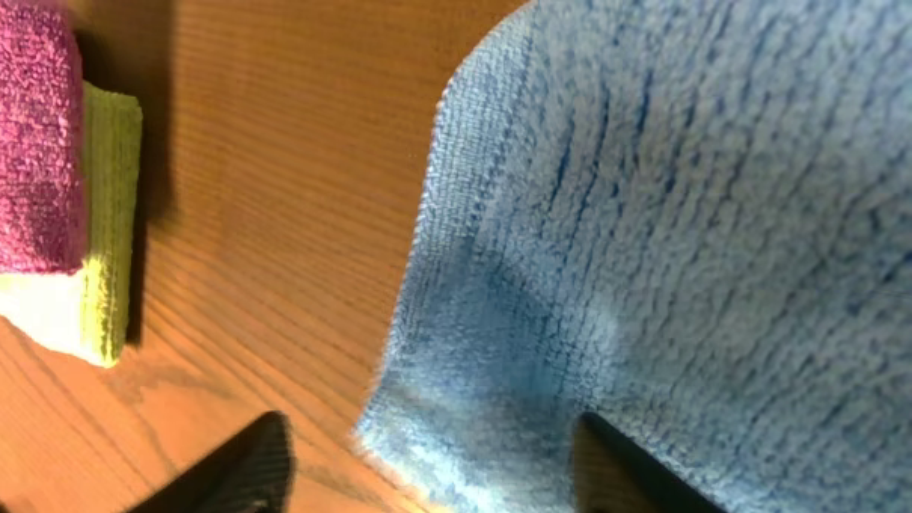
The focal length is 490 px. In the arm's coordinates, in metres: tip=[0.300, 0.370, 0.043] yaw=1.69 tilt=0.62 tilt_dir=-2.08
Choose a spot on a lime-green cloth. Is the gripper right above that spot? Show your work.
Lime-green cloth: pixel (65, 308)
Spot straight below the gripper: (484, 404)
Gap right in the picture ≈ -0.213 m
Gap up in the picture ≈ 0.006 m
Picture right, in the arm's axes = (cos(yaw), sin(yaw)) = (cos(1.69), sin(1.69)) = (-0.119, 0.993)
Picture up, in the arm's axes = (-sin(yaw), cos(yaw)) = (-0.993, -0.119)
Move = gap right × picture right + gap up × picture up = -0.213 × (-0.119, 0.993) + 0.006 × (-0.993, -0.119) = (0.019, -0.212) m
New position = tip + move = (0.300, 0.370) + (0.019, -0.212) = (0.319, 0.158) m
Length of the move = √(0.019² + (-0.212)²) = 0.213 m
Lined up (within 0.02 m)? 0.213 ≥ 0.02, so no
